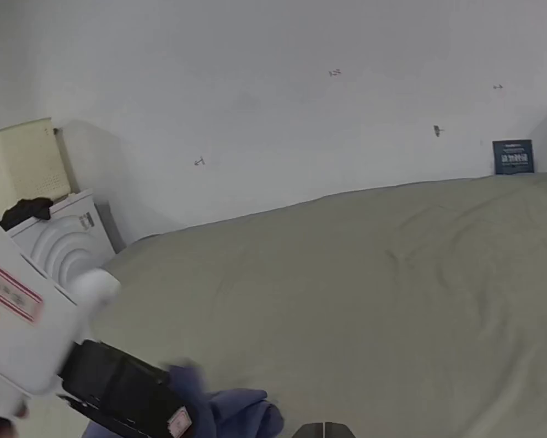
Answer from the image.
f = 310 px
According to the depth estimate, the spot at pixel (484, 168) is 1.05 m from the camera.
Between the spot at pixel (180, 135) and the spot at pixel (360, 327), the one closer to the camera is the spot at pixel (360, 327).
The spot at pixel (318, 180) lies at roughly 1.27 m from the camera.
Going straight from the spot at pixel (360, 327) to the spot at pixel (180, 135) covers 1.25 m.
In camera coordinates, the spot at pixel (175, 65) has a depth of 1.29 m.
